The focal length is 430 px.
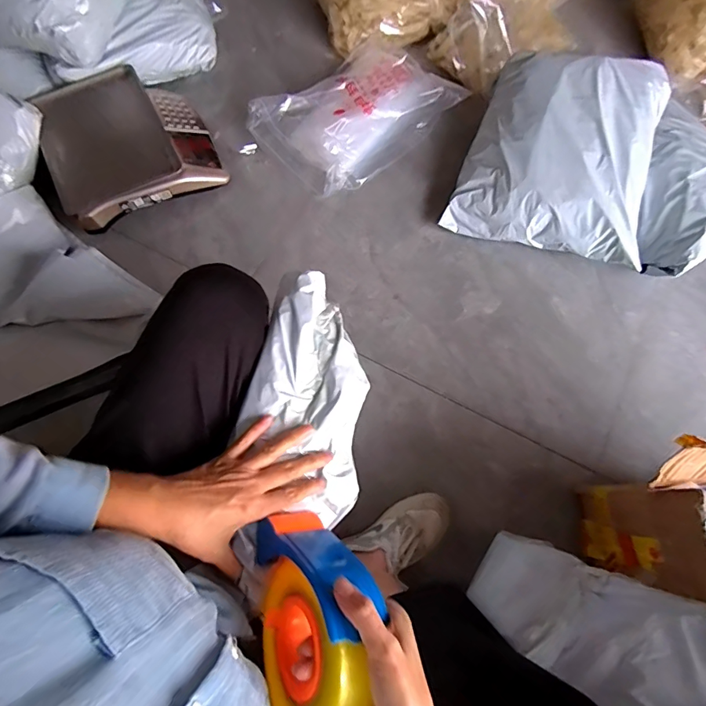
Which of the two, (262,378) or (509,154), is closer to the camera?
(262,378)

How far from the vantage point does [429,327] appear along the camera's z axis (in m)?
0.88

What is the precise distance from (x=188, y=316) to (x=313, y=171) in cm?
64.5

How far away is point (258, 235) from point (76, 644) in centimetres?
83.8

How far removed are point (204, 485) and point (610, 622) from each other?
45.7 cm

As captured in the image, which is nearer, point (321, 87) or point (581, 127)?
point (581, 127)

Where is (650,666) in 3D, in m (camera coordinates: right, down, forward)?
(0.302, 0.319, 0.434)

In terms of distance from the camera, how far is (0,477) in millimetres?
310

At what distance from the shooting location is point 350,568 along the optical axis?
0.37 m

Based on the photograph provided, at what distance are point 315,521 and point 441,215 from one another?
0.72 metres

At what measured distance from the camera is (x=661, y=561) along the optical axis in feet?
1.79

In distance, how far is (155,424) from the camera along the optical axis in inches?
16.58

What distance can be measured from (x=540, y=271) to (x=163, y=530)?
0.86 m

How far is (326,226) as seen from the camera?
3.092 ft

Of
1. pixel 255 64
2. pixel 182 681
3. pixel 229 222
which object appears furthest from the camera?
pixel 255 64

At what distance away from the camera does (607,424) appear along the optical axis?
845 millimetres

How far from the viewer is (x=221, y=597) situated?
374mm

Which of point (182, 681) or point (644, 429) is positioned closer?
point (182, 681)

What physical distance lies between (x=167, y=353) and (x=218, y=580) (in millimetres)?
222

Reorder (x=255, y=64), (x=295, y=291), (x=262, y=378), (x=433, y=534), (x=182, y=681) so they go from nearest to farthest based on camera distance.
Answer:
(x=182, y=681), (x=262, y=378), (x=295, y=291), (x=433, y=534), (x=255, y=64)

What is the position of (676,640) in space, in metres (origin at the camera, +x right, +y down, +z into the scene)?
(0.328, 0.291, 0.432)

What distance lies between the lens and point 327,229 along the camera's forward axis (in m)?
0.94

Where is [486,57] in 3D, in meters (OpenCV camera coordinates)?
(0.302, -0.671, 0.969)
